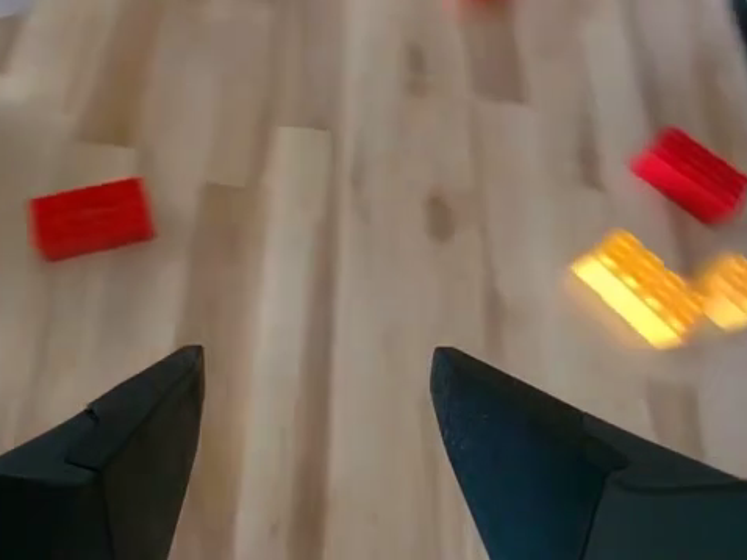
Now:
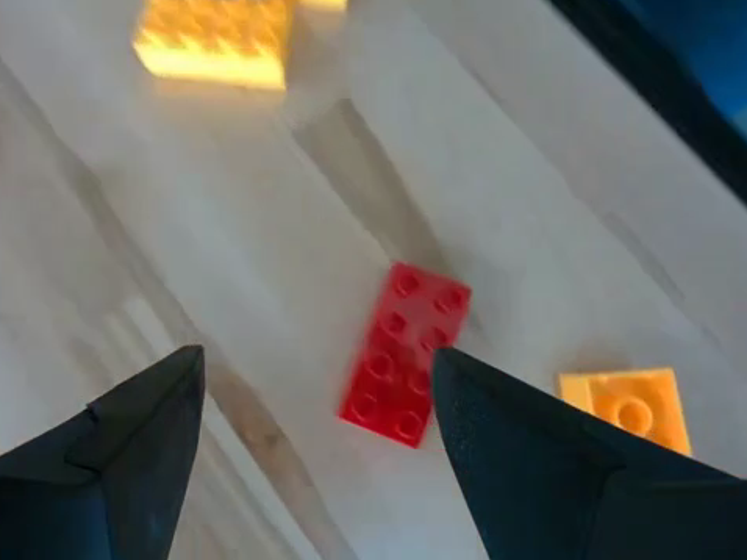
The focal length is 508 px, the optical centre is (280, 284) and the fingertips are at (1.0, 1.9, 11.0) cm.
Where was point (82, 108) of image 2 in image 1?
[517, 259]
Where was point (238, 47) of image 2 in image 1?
[657, 309]
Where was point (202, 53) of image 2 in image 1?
[627, 291]
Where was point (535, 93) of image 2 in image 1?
out of view
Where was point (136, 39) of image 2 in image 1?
[592, 254]
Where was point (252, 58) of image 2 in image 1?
[659, 319]
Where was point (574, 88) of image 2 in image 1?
out of view
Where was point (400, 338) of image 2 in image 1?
out of view
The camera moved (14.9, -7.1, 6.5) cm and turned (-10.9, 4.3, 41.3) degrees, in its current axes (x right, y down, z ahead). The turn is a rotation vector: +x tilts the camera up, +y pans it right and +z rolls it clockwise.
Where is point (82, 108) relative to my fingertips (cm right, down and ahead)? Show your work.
Same point in image 1: (517, 259)
Lens distortion: small
With the camera's turn undone = (517, 259) rotated by (10.9, -4.3, -41.3) degrees = (376, 27)
Parallax in x = 376 − 82 = 294 px
Pixels from centre = 376 − 280 = 96 px
Depth = (focal length × move right − pixels from centre × move ahead) / parallax = (508 × 14.9 − 96 × 6.5) / 294 = (7569.2 − 624) / 294 = 6945.2 / 294 = 23.6 cm
Right of the camera = (x − centre x) × depth / focal length = (82 − 280) × 23.6 / 508 = -9.2 cm
Down from the camera = (y − centre y) × depth / focal length = (108 − 284) × 23.6 / 508 = -8.2 cm
Offset = (right, down, depth) − fingertips = (-9.2, -8.2, 23.6) − (1.0, 1.9, 11.0) = (-10.2, -10.1, 12.6) cm
Between the fingers? no
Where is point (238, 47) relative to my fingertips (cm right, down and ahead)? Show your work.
Same point in image 1: (657, 309)
Lens distortion: small
With the camera's turn undone = (657, 309) rotated by (10.9, -4.3, -41.3) degrees = (513, -24)
Parallax in x = 513 − 238 = 275 px
Pixels from centre = 513 − 280 = 233 px
Depth = (focal length × move right − pixels from centre × move ahead) / parallax = (508 × 14.9 − 233 × 6.5) / 275 = (7569.2 − 1514.5) / 275 = 6054.7 / 275 = 22.0 cm
Right of the camera = (x − centre x) × depth / focal length = (238 − 280) × 22.0 / 508 = -1.8 cm
Down from the camera = (y − centre y) × depth / focal length = (47 − 284) × 22.0 / 508 = -10.3 cm
Offset = (right, down, depth) − fingertips = (-1.8, -10.3, 22.0) − (1.0, 1.9, 11.0) = (-2.8, -12.2, 11.0) cm
Between the fingers? no
